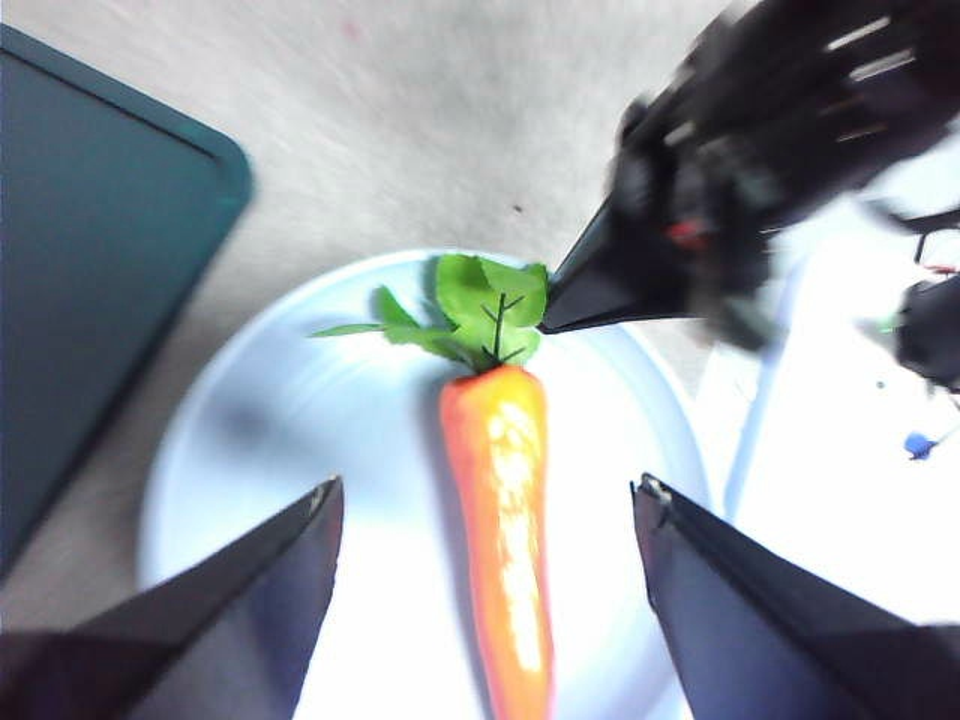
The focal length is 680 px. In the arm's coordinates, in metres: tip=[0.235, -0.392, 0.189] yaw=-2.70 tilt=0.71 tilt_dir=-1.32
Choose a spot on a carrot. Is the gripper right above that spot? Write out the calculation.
Carrot: at (503, 555)
Where the gripper would land: (430, 556)
Gap right in the image ≈ 0.027 m
Gap up in the image ≈ -0.002 m
Image right, in the arm's axes = (cos(yaw), sin(yaw)) = (cos(-2.70), sin(-2.70)) = (-0.904, -0.427)
Image up, in the arm's axes = (-sin(yaw), cos(yaw)) = (0.427, -0.904)
Move = gap right × image right + gap up × image up = 0.027 × (-0.904, -0.427) + (-0.002) × (0.427, -0.904) = (-0.025, -0.010) m
Target = tip + move = (0.235, -0.392) + (-0.025, -0.010) = (0.210, -0.402) m
Distance to move = √((-0.025)² + (-0.010)²) = 0.027 m
Lined up (within 0.02 m)? 0.027 ≥ 0.02, so no
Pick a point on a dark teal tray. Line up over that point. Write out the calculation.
Dark teal tray: at (90, 255)
Where the gripper would land: (430, 556)
Gap right in the image ≈ -0.154 m
Gap up in the image ≈ 0.129 m
Image right, in the arm's axes = (cos(yaw), sin(yaw)) = (cos(-2.70), sin(-2.70)) = (-0.904, -0.427)
Image up, in the arm's axes = (-sin(yaw), cos(yaw)) = (0.427, -0.904)
Move = gap right × image right + gap up × image up = -0.154 × (-0.904, -0.427) + 0.129 × (0.427, -0.904) = (0.194, -0.051) m
Target = tip + move = (0.235, -0.392) + (0.194, -0.051) = (0.429, -0.443) m
Distance to move = √(0.194² + (-0.051)²) = 0.201 m
Lined up already (within 0.02 m)? 0.201 ≥ 0.02, so no
